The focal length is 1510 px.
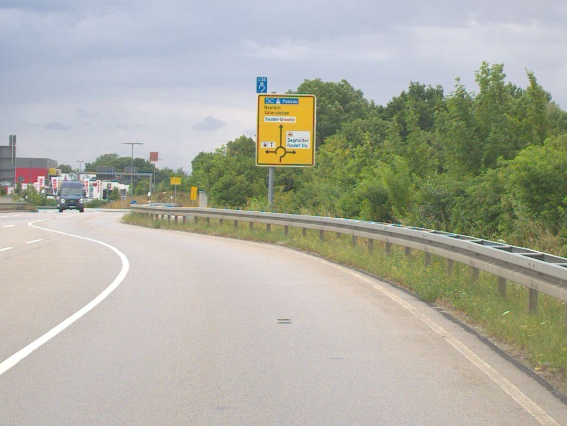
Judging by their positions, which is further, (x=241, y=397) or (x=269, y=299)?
(x=269, y=299)

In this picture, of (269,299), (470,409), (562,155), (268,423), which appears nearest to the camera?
(268,423)

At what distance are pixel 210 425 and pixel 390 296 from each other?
10802mm

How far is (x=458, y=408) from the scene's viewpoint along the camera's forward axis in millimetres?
10194

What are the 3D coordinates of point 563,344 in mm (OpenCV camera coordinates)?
(2351, 1095, 12717)

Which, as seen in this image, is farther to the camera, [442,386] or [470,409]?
[442,386]

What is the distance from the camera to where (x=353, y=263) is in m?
28.1

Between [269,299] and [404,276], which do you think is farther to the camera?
[404,276]

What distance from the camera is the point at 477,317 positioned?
16.7 meters

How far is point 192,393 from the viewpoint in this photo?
10.9 metres

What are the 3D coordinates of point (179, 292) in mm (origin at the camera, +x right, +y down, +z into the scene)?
(-1419, 1070, 20577)

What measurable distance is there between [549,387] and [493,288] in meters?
8.12

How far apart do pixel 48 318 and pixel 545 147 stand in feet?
77.7

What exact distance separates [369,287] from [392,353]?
8.18 meters

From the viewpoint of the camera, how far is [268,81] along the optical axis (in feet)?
200

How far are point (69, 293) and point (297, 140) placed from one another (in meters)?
38.8

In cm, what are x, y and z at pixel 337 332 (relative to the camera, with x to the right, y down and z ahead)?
(54, 119, 1522)

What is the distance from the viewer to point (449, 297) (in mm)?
18710

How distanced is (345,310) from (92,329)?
3559 millimetres

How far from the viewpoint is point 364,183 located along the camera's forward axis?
172 ft

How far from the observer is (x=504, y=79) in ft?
134

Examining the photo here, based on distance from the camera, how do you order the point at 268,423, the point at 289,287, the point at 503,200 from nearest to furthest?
the point at 268,423 < the point at 289,287 < the point at 503,200

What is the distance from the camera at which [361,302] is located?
18946 mm
